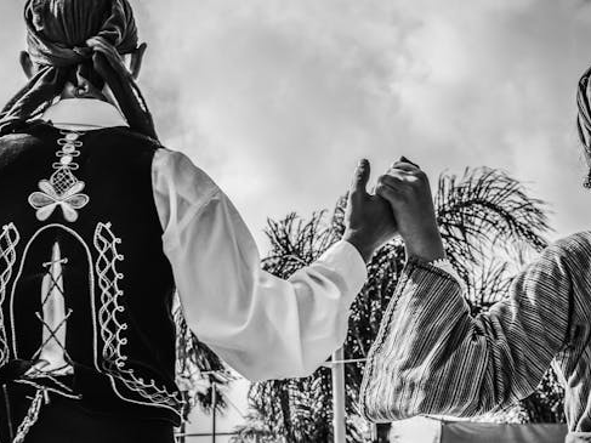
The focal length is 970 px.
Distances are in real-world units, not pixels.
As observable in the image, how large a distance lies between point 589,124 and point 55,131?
1.21 meters

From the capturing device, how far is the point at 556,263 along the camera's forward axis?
6.55 ft

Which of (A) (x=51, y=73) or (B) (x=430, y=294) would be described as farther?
(A) (x=51, y=73)

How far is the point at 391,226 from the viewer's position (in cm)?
228

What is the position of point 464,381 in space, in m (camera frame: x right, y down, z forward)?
(0.33, 0.31, 1.89)

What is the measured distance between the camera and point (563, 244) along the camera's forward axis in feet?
6.73

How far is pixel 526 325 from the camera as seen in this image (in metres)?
1.95

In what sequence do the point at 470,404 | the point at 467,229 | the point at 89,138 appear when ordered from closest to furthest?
the point at 470,404
the point at 89,138
the point at 467,229

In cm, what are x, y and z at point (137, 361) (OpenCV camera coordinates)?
(-33, 29, 206)

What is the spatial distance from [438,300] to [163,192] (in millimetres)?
655

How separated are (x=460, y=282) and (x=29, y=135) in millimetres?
1041

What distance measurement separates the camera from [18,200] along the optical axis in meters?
2.16

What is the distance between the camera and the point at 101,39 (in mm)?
2360

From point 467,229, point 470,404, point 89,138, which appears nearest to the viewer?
point 470,404

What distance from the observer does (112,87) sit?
90.6 inches

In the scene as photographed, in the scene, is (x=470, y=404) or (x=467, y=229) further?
(x=467, y=229)

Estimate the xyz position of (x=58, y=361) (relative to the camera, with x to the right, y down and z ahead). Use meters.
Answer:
(-0.49, 0.29, 2.04)

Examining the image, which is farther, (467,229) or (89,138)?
(467,229)

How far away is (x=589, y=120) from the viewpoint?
6.91 feet

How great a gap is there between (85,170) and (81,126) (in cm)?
16

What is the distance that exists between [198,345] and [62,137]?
6.09m

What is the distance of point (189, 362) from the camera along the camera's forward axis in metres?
8.48

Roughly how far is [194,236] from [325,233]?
626 centimetres
